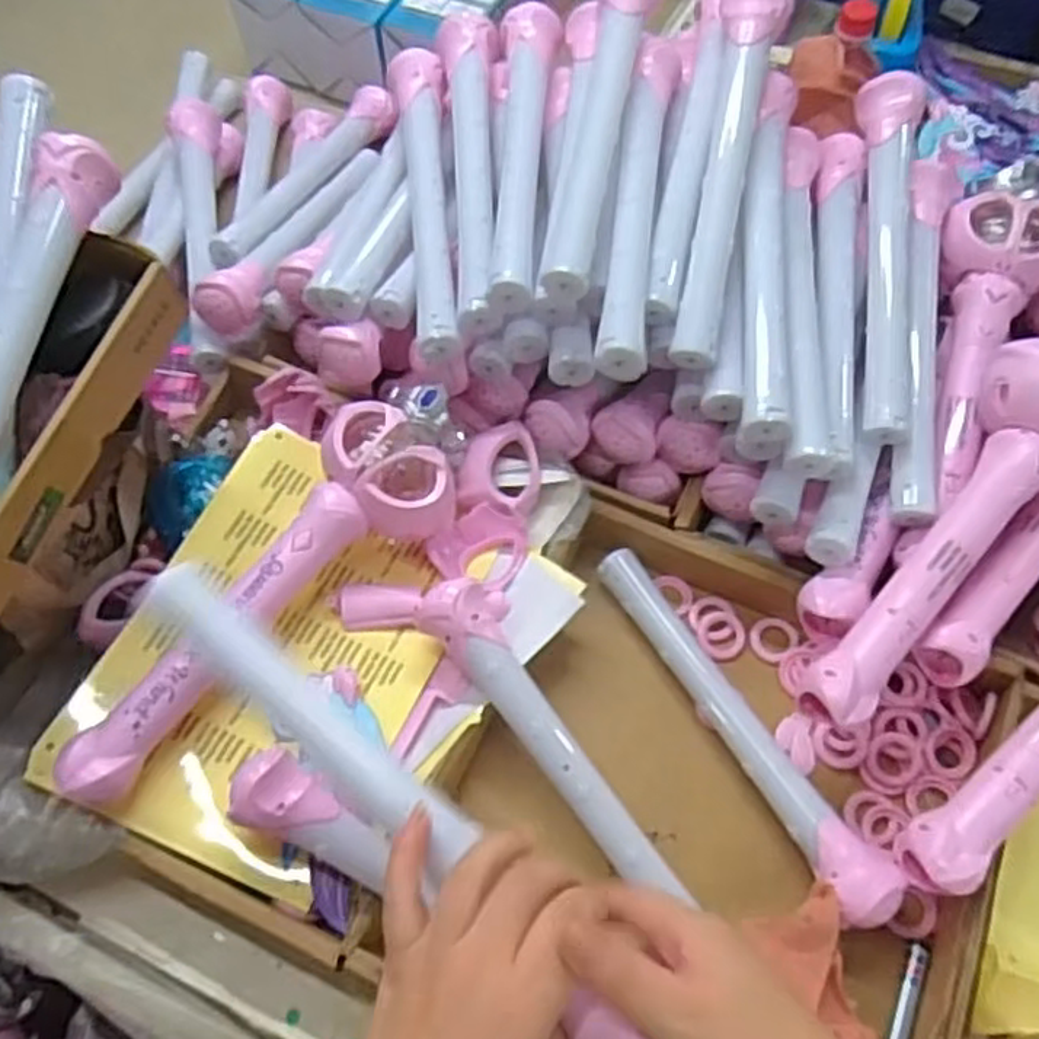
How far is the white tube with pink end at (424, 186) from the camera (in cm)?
75.7
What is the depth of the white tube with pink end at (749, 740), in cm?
66.8
